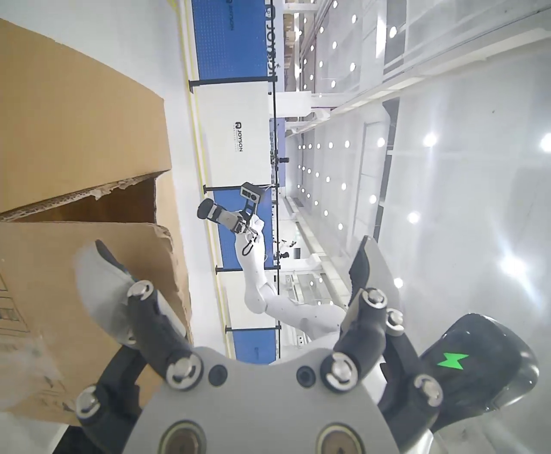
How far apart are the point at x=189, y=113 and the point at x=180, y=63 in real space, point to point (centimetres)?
~53.0 cm
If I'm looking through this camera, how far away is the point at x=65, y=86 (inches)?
It's about 5.8 in away.
